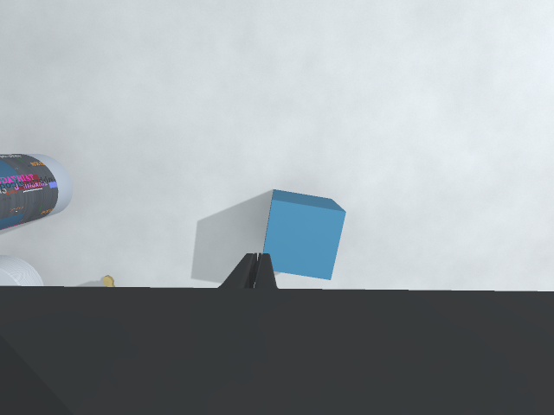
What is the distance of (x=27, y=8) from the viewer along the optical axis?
19.2 cm

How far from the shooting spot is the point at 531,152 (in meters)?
0.21

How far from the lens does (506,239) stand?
0.23m

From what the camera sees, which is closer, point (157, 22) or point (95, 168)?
point (157, 22)

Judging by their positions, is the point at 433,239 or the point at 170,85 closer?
the point at 170,85

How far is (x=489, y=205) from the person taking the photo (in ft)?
0.72

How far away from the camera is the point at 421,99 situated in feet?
0.67

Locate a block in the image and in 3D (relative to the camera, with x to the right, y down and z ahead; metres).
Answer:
(303,233), at (0.017, 0.017, 0.176)

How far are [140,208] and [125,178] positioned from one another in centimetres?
2.6

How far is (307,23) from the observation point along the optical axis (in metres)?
0.19

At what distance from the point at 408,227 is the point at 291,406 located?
0.742 ft

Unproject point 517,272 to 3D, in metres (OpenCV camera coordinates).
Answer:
(0.202, 0.055, 0.231)

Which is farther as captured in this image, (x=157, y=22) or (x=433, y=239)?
(x=433, y=239)

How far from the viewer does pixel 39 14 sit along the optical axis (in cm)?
19.3

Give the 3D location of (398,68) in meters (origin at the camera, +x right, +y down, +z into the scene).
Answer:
(0.088, -0.100, 0.199)

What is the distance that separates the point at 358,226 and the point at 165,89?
0.18 m

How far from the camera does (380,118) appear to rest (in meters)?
0.21

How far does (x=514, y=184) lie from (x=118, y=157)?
30.9 cm
